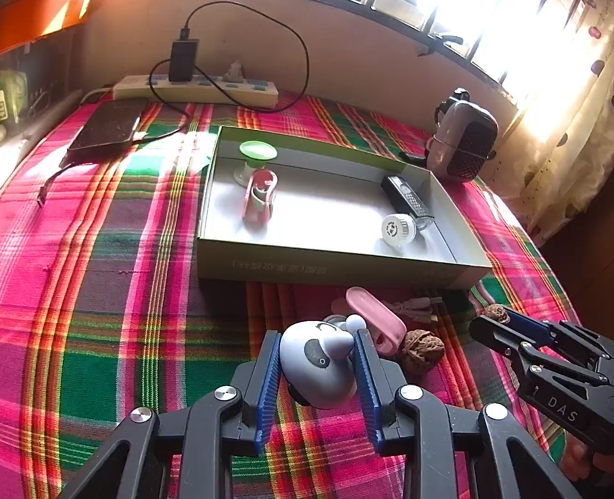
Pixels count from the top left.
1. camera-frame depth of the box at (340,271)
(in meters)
0.182 m
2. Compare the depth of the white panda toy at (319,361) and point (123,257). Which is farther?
point (123,257)
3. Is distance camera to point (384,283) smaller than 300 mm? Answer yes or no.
yes
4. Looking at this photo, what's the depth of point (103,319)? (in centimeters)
13.0 cm
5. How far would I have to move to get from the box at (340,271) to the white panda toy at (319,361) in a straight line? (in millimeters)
85 mm
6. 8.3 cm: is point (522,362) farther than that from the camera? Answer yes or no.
yes
